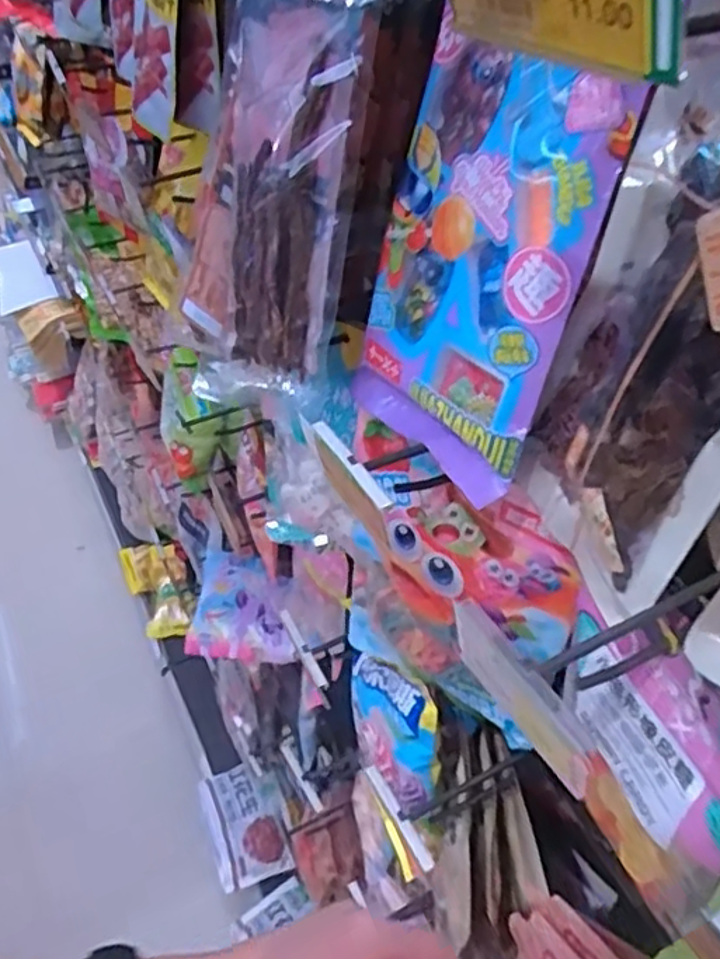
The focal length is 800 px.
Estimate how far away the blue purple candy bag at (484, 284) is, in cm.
43.5
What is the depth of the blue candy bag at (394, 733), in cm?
72.6
